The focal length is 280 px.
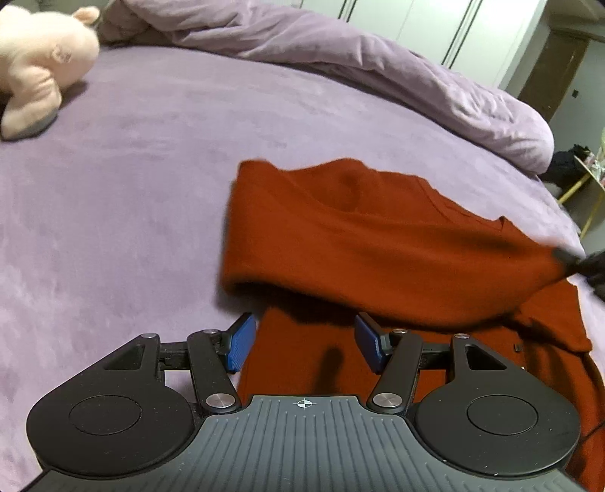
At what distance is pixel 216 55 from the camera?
0.60 metres

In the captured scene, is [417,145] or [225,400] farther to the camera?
[417,145]

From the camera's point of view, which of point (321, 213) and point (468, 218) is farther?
point (468, 218)

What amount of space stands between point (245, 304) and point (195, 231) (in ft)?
0.25

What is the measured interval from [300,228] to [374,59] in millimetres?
649

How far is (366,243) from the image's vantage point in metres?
0.21

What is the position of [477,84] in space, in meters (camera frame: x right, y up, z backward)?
(0.593, 0.564, -0.698)

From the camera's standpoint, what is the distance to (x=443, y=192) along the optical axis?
387 mm

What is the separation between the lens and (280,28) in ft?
1.95

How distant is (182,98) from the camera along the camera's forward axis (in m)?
0.38

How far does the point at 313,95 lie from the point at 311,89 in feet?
0.14

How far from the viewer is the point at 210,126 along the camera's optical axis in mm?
333

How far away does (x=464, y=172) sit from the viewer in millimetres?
478

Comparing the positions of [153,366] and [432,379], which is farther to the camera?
[432,379]

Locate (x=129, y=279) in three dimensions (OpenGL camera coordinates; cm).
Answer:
(-12.3, -2.1, -17.3)

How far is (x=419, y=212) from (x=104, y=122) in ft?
1.43

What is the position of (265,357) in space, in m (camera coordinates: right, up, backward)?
(-0.022, -0.064, -0.159)

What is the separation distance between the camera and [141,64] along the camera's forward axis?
471 millimetres

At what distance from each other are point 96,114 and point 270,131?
27.2 cm

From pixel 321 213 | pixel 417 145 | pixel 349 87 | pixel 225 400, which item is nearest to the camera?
pixel 225 400

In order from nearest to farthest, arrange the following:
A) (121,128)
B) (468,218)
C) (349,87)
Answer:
(121,128), (468,218), (349,87)

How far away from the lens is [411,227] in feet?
0.83

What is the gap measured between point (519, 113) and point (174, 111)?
3.294 feet
